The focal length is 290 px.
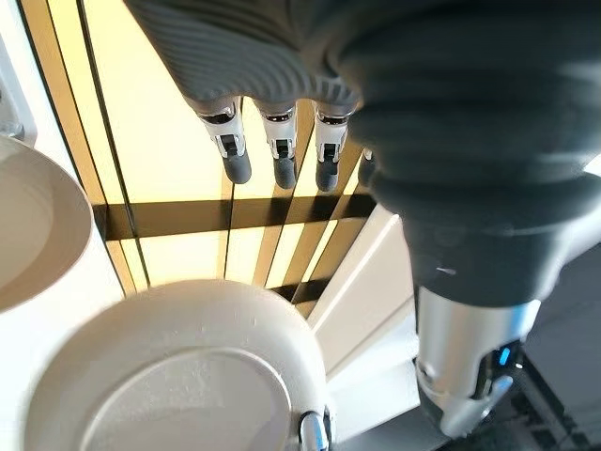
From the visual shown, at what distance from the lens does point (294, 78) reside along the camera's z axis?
0.275ft

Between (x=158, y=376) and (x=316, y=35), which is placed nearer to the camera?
(x=316, y=35)

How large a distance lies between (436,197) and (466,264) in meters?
0.017

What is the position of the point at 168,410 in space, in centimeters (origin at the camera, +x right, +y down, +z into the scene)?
(-9.1, 11.0, 19.3)

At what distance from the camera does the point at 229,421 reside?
0.211 m

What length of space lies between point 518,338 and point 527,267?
0.074ft

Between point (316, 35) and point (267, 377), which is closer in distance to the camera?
point (316, 35)

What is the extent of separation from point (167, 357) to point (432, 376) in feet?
0.534

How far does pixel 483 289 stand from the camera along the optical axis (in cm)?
6.7

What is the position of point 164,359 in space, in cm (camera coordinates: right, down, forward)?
(-8.9, 7.4, 18.5)

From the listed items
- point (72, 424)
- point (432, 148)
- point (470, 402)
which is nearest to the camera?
point (432, 148)

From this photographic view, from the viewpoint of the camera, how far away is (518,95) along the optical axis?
0.157 feet

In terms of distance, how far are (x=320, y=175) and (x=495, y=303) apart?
133 mm

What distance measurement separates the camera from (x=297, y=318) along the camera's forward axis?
23.5 cm

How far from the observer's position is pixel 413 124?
0.056 m

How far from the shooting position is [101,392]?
0.173 metres

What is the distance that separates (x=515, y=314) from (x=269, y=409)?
0.201 m

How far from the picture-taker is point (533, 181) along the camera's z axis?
5.4cm

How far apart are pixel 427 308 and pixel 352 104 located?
0.079 metres

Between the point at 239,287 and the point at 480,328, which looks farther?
the point at 239,287

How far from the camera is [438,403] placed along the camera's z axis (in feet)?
0.299

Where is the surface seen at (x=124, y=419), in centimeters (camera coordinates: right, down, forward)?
(-11.3, 11.0, 18.2)

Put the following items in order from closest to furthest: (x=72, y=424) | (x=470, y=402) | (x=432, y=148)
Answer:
(x=432, y=148) < (x=470, y=402) < (x=72, y=424)
